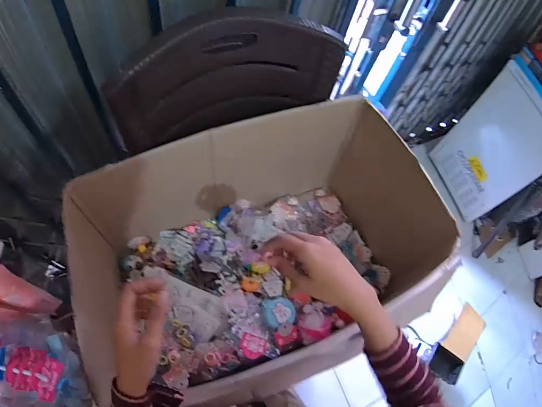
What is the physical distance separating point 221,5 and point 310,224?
1.643ft

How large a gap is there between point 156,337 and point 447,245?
1667 millimetres

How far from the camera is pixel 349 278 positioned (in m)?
0.337

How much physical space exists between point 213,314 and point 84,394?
31.4cm

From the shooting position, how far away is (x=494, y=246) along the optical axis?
1.610 meters

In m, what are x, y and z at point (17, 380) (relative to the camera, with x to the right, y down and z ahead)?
(-0.241, 0.176, 0.216)

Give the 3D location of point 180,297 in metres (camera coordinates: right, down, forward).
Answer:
(-0.172, 0.184, 0.606)

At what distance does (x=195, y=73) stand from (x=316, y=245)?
324 mm

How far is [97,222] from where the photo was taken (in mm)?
536

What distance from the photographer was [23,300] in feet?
0.981

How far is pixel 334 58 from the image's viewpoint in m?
0.528

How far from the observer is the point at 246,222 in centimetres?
72.9

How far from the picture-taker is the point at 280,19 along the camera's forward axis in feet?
1.763

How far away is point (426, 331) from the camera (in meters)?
1.338

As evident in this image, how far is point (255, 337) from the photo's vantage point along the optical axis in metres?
0.575

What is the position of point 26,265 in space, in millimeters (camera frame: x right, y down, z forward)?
(-786, 200, 844)
